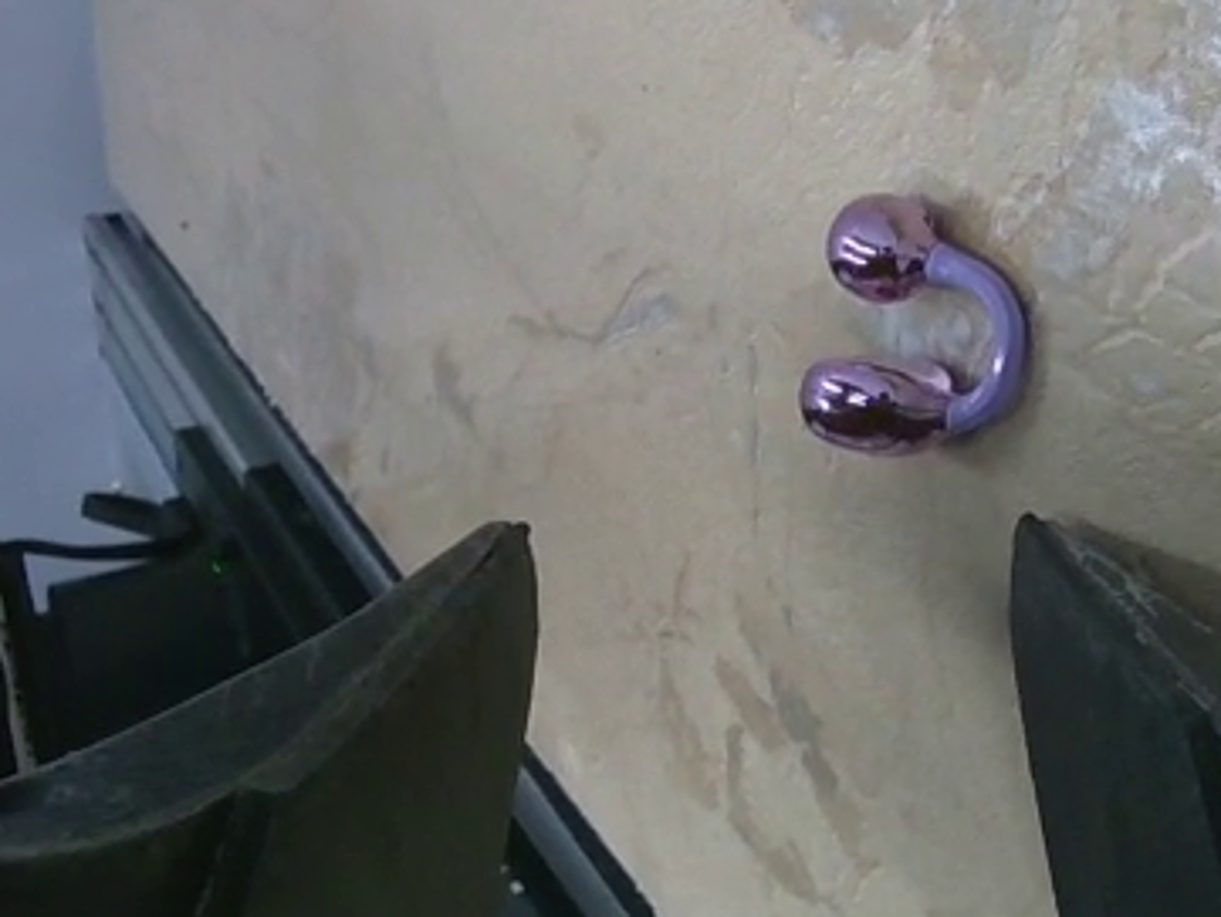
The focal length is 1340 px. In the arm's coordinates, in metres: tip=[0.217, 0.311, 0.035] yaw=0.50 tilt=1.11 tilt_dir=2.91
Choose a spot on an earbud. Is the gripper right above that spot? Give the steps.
Earbud: at (867, 404)
Spot straight below the gripper: (947, 508)
Offset right in the picture ≈ 0.002 m
Offset up in the picture ≈ 0.016 m
Picture right, in the arm's axes = (cos(yaw), sin(yaw)) = (cos(0.50), sin(0.50)) = (0.878, 0.479)
Picture up, in the arm's axes = (-sin(yaw), cos(yaw)) = (-0.479, 0.878)
Move = offset right × picture right + offset up × picture up = 0.002 × (0.878, 0.479) + 0.016 × (-0.479, 0.878) = (-0.006, 0.015) m
New position = tip + move = (0.217, 0.311) + (-0.006, 0.015) = (0.211, 0.326) m
Length of the move = √((-0.006)² + 0.015²) = 0.016 m
Lined up (within 0.02 m)? 0.016 < 0.02, so yes
